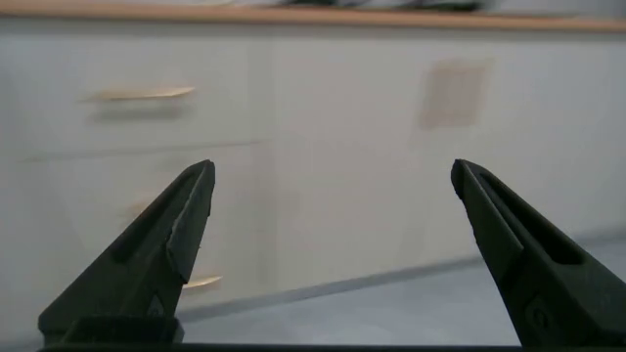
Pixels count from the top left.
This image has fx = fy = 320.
- please estimate depth for point (x=241, y=282)
Use a full sentence.
- The camera depth at point (x=241, y=282) is 812 millimeters.
- What's the spatial distance between point (x=580, y=121) and point (x=241, y=282)? Use a full sentence.
- The vector from point (x=580, y=121) to point (x=241, y=282) has a length of 973 millimeters.
- From point (x=32, y=315), how far is point (x=371, y=145)? Use a full sentence.
- In the real scene, point (x=32, y=315) and point (x=371, y=145) are separated by 861 millimeters, point to point.
